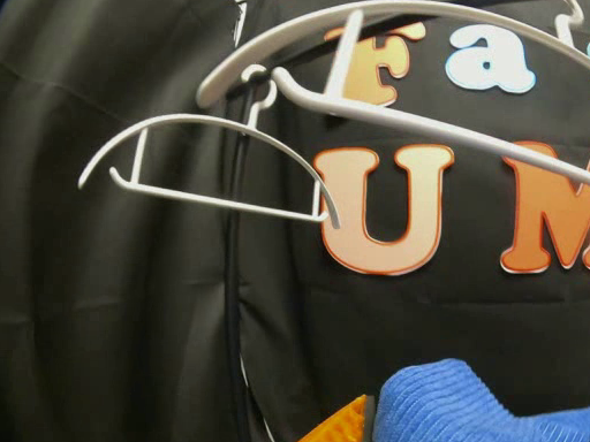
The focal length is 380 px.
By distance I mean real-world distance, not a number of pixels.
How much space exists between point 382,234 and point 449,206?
0.175 metres

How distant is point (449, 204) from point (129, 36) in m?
0.831

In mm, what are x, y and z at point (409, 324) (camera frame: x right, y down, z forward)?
(260, 278, 801)

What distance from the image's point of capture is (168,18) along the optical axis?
0.716 metres

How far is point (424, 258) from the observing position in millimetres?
791

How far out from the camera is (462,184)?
77.5cm

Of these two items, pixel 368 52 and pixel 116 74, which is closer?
pixel 116 74

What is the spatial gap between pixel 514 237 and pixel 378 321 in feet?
1.292

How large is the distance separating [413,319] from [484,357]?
0.216 meters

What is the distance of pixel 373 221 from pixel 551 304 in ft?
1.627

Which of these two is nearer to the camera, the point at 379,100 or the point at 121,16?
the point at 121,16

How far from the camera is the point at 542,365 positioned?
0.696 meters

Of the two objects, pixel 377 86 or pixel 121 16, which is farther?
pixel 377 86

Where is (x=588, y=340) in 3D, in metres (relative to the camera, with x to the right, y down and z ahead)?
(0.697, 0.345, 0.644)

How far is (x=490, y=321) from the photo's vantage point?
745mm

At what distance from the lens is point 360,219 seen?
33.20 inches

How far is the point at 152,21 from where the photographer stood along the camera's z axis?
667 millimetres

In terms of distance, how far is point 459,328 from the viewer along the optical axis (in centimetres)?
76.7

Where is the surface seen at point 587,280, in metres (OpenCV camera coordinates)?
(0.685, 0.166, 0.663)

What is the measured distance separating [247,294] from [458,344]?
0.543 metres

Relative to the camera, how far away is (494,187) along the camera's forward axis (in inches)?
29.44
